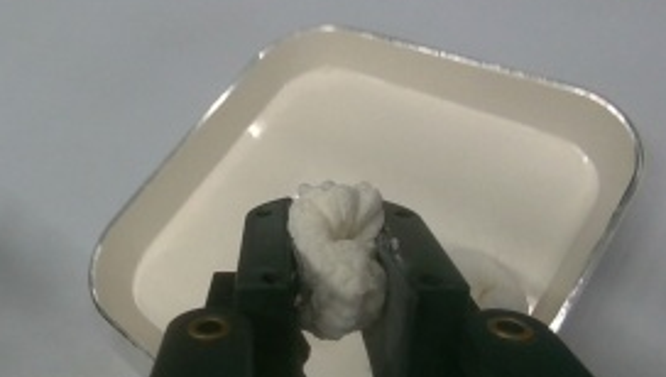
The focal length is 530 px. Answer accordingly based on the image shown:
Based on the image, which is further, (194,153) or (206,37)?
(206,37)

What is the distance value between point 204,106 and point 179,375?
20.8cm

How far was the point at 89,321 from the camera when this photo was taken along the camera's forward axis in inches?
7.83

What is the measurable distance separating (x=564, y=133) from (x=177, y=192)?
14.5 cm

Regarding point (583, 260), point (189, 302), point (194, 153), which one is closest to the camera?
point (583, 260)

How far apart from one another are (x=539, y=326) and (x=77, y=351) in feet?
0.584

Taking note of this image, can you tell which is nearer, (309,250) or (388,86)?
(309,250)

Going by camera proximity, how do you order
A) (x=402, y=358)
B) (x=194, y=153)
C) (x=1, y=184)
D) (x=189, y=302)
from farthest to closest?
(x=1, y=184)
(x=194, y=153)
(x=189, y=302)
(x=402, y=358)

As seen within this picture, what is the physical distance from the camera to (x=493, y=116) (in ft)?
0.675

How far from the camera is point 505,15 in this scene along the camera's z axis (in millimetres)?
238

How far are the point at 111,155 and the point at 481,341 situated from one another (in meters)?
0.222

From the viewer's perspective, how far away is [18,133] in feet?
0.911

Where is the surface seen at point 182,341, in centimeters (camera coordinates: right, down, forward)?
(-1.9, 2.0, 6.6)

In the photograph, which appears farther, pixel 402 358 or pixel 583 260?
pixel 583 260

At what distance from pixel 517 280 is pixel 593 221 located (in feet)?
0.091

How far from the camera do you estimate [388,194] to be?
19.9cm

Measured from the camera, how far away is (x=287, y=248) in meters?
0.090

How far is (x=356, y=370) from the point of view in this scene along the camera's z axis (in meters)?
0.164

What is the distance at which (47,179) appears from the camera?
251 millimetres

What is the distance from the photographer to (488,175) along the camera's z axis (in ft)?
0.636

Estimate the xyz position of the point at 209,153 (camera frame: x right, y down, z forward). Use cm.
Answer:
(-5.2, -1.5, 22.2)

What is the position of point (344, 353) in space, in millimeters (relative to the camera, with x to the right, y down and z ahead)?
(3, 53, 168)
